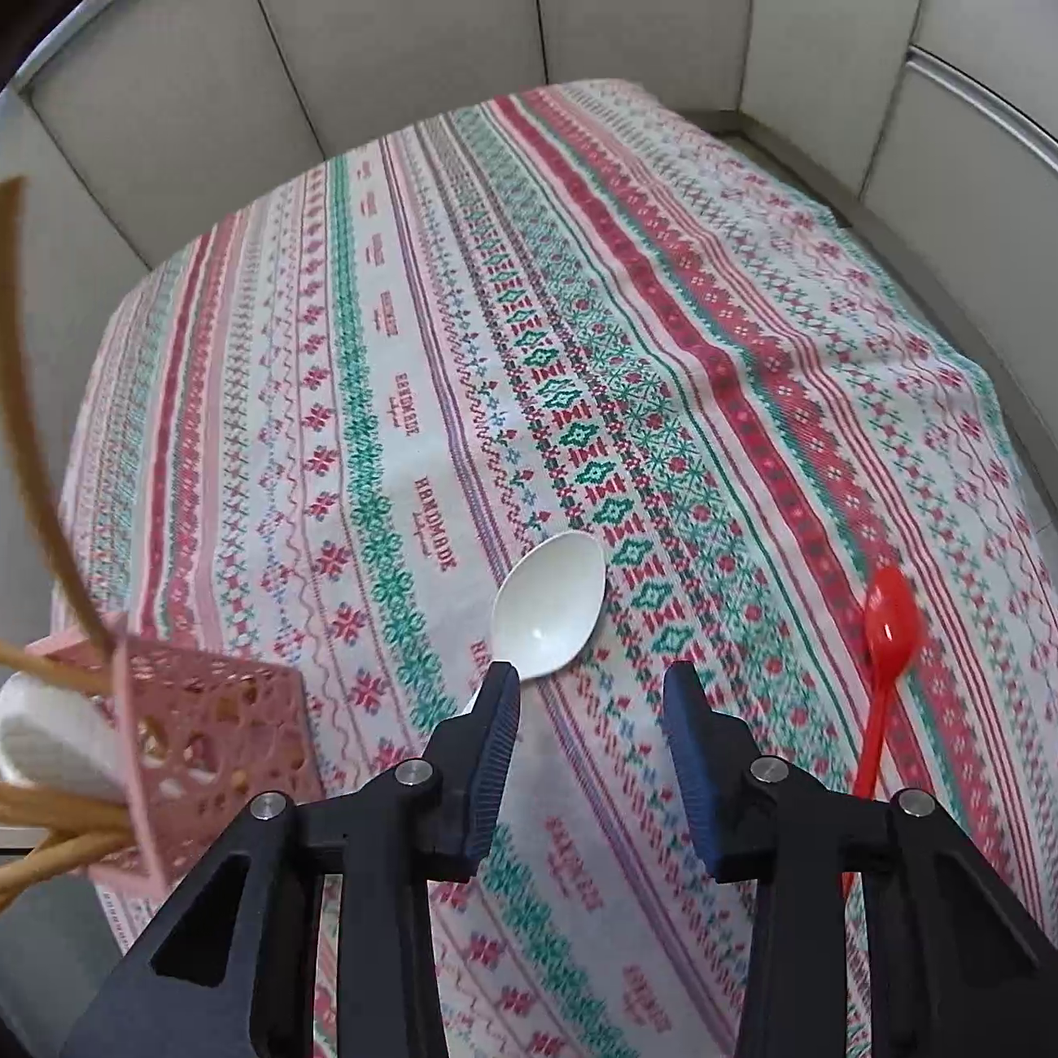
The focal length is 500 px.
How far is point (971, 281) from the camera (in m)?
0.485
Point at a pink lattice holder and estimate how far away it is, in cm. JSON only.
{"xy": [218, 729], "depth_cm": 11.8}
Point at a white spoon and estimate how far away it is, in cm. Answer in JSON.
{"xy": [553, 592], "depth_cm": 17.5}
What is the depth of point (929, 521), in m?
0.190
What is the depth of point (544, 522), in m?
0.196
